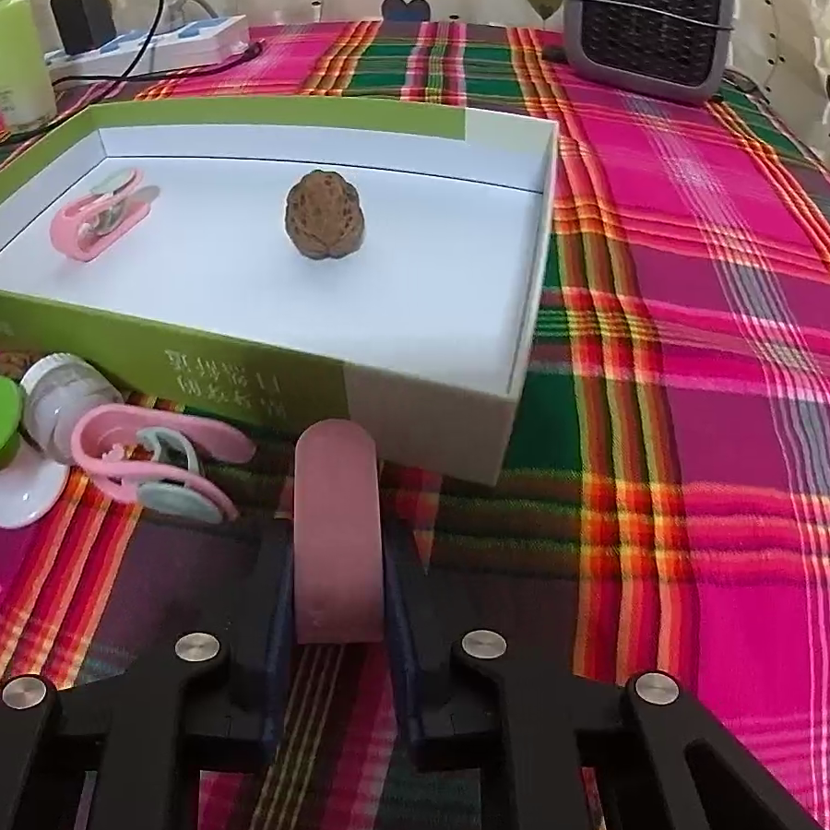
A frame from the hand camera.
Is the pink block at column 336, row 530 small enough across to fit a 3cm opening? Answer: yep
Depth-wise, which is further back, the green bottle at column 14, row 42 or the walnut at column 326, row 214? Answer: That's the green bottle.
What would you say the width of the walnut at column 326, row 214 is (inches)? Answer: My estimate is 1in.
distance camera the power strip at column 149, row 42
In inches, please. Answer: It's roughly 16in from the lens.
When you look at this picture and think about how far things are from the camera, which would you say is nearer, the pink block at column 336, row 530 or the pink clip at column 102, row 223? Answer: That's the pink block.
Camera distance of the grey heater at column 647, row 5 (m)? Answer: About 0.26m from the camera.
